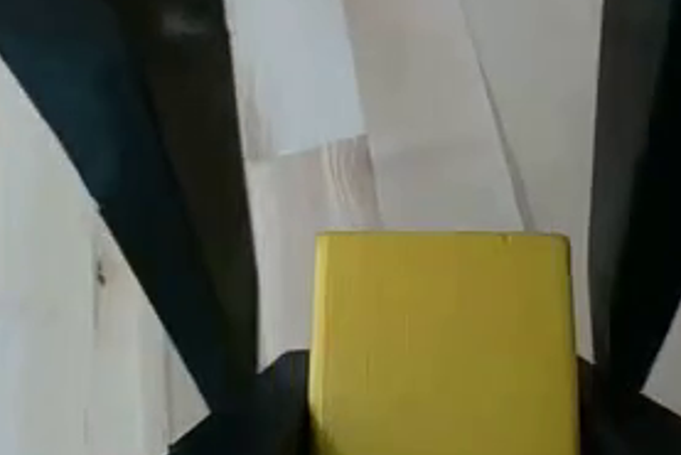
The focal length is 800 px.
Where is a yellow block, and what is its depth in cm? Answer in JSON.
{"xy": [443, 367], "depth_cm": 8.7}
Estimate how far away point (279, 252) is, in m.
0.268
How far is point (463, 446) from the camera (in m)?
0.085
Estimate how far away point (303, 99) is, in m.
0.293
